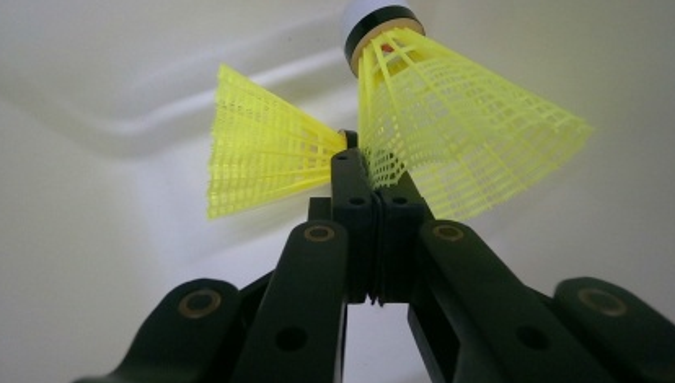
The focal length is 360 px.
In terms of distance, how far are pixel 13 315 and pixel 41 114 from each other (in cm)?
10.0

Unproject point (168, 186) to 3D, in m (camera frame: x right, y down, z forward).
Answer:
(-0.086, -0.002, 0.179)

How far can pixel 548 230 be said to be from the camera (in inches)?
7.47

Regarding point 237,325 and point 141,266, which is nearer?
point 237,325

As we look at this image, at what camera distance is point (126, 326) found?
0.176 metres

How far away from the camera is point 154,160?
17.9 centimetres

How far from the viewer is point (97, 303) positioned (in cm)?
17.5

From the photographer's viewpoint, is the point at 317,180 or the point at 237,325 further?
the point at 317,180

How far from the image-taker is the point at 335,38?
0.600ft

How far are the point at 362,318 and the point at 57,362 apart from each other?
153 mm

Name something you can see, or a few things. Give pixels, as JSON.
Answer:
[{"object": "yellow shuttlecock", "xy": [463, 136]}]

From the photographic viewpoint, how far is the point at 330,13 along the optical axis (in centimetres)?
18.1

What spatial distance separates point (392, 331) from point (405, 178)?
10.8cm

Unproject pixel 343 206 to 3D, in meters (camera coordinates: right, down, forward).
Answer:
(0.001, 0.004, 0.088)

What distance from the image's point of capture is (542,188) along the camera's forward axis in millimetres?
190

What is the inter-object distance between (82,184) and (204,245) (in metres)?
0.068

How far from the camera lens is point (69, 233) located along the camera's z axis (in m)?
0.176
